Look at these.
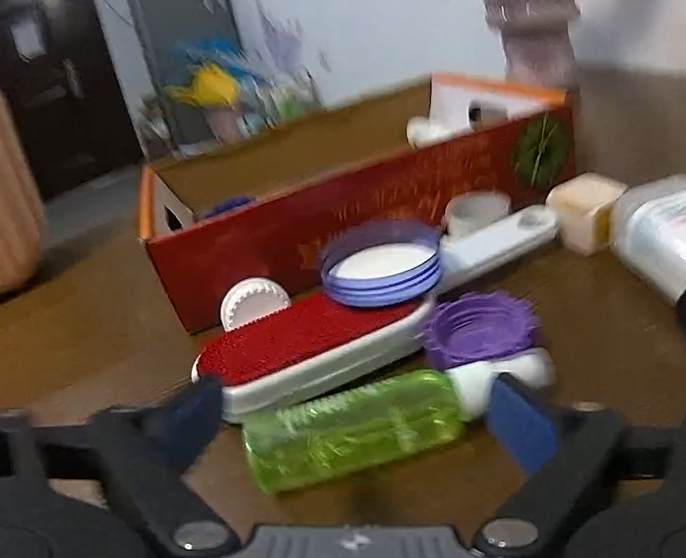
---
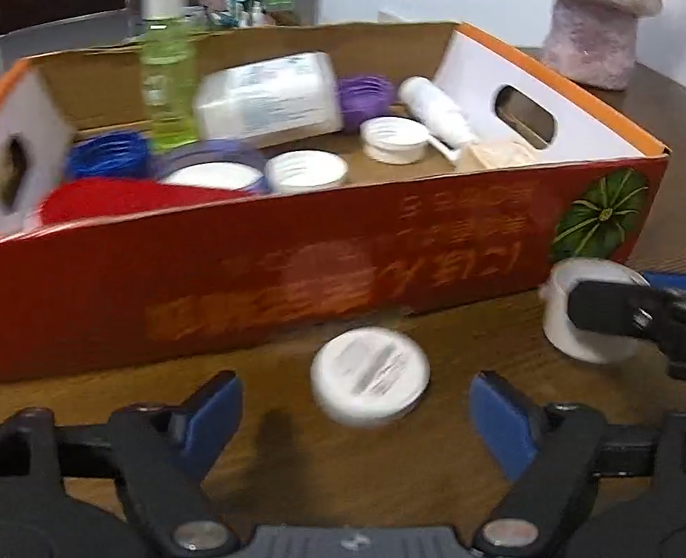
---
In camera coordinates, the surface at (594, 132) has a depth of 25.8 cm.
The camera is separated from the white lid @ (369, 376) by 19.1 cm.
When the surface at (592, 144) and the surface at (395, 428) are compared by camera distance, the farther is the surface at (592, 144).
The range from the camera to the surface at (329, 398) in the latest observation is 18.6 cm.
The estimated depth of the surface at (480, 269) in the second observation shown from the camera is 22.0 cm.
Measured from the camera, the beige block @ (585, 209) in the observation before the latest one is 29.6 cm away.
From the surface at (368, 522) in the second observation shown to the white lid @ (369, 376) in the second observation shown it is 5.4 cm.
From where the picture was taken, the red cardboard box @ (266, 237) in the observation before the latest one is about 32.7 cm away.
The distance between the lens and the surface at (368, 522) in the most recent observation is 15.7 cm.
